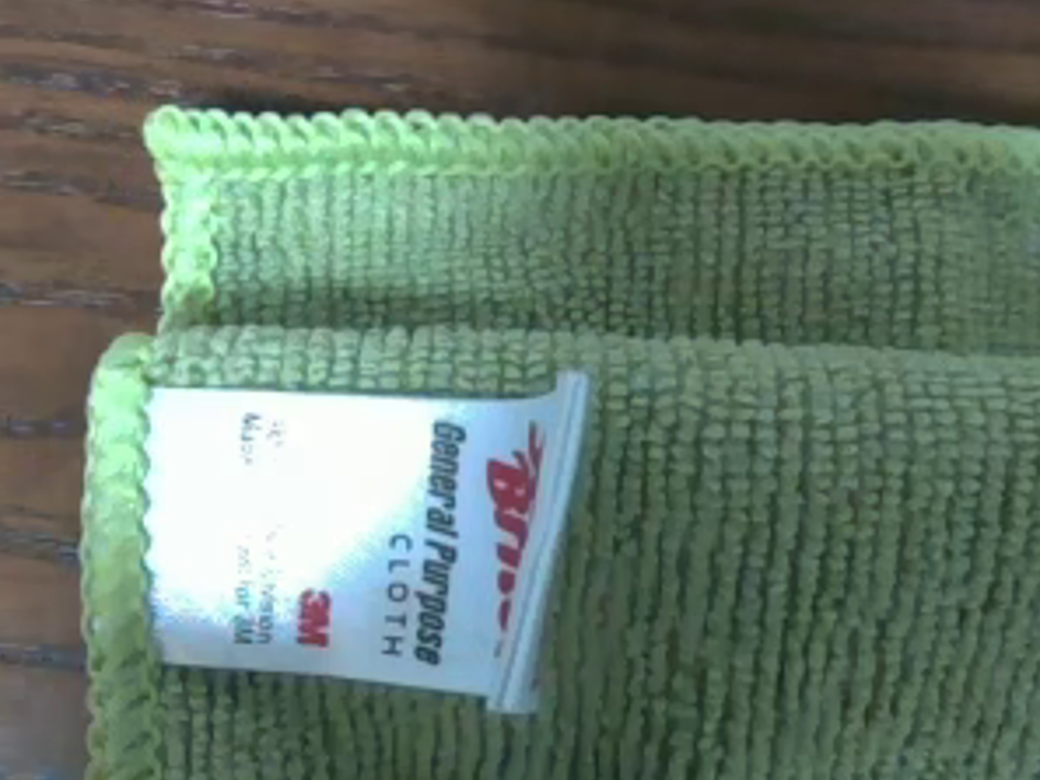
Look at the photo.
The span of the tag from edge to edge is 2.2 centimetres.
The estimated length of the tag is 3.1 centimetres.
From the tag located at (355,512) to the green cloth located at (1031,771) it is 5.6 centimetres.
